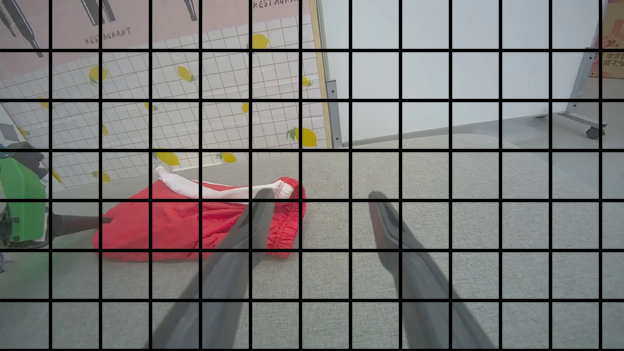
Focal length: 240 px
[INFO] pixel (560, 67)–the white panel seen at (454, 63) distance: 476 mm.
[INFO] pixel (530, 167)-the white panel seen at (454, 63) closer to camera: Pixel (530, 167).
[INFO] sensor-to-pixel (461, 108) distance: 1051 mm.
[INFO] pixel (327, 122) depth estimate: 920 mm.
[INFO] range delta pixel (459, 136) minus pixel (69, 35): -315 mm.
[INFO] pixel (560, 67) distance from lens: 962 mm.
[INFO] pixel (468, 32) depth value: 897 mm.
